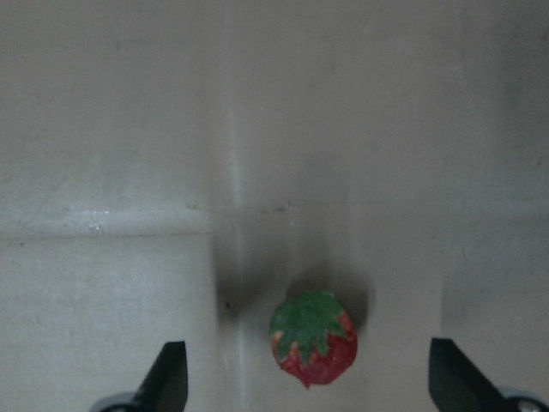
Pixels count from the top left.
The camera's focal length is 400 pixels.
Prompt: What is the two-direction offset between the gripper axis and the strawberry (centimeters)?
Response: right 0.1 / up 1.6

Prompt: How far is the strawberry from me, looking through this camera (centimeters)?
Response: 13.9

